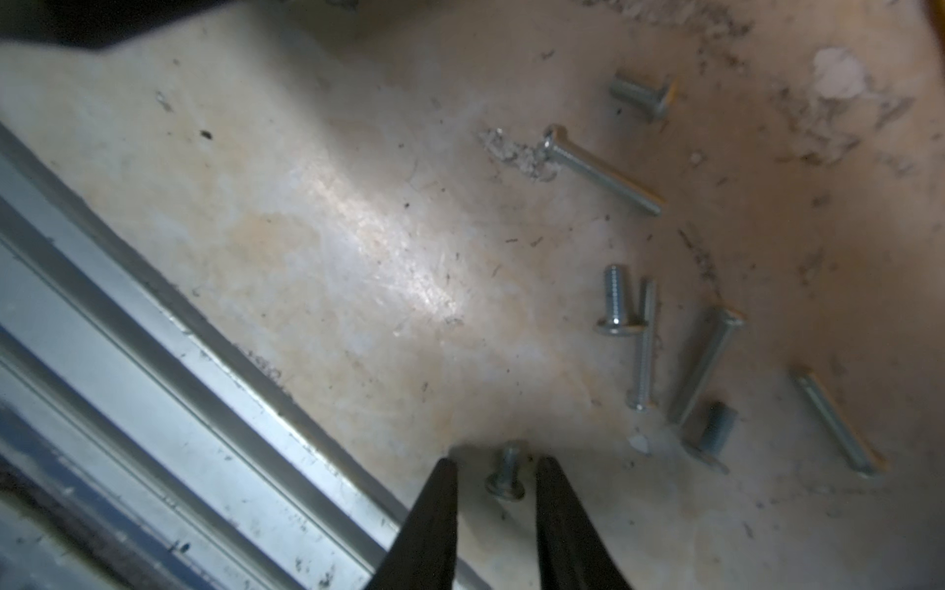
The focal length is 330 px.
[request] What's the distance from the claw tips to the long screw at (638, 402)?
[reply] Approximately 4.9 cm
[request] What's the distance from the claw tips to the longer screw at (864, 459)?
[reply] Approximately 10.6 cm
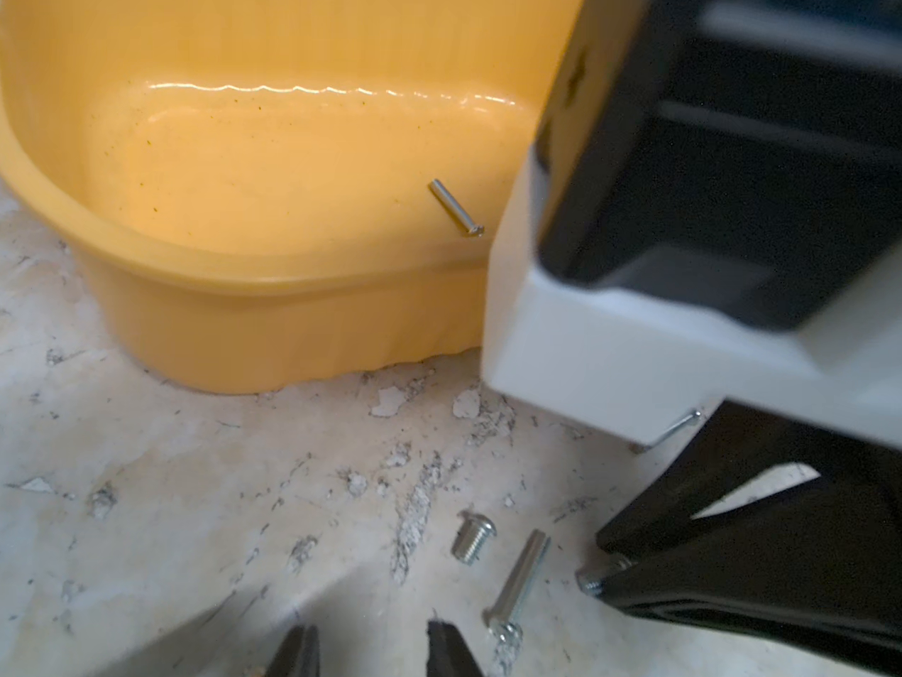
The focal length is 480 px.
[request] What's the distance from the claw tips to the screw at (475, 529)?
[reply] Approximately 5.4 cm
